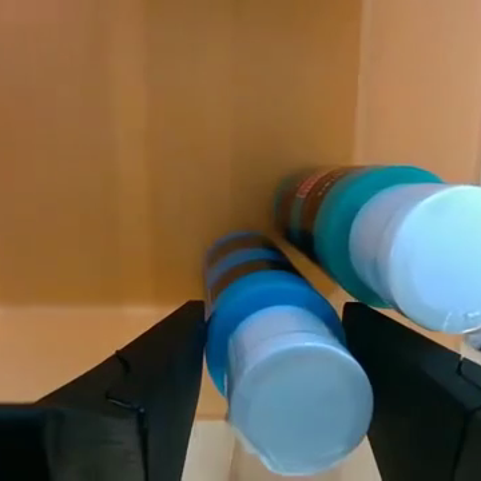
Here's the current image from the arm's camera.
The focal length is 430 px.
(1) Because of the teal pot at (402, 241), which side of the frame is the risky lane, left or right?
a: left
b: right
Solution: b
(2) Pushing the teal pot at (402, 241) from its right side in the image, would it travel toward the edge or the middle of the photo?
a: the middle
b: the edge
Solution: a
